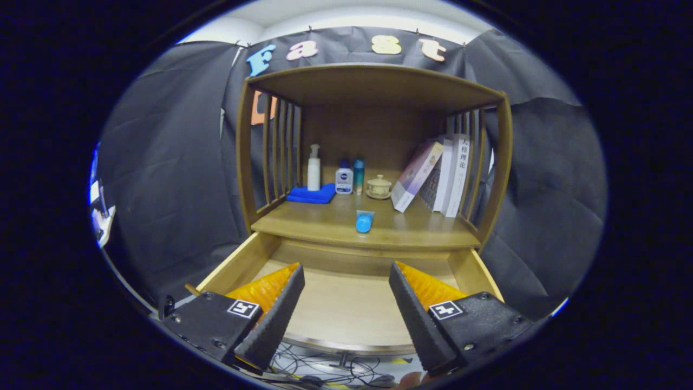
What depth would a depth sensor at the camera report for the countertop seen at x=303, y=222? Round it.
40cm
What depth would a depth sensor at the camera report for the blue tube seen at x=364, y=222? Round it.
36cm
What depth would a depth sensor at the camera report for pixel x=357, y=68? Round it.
24cm
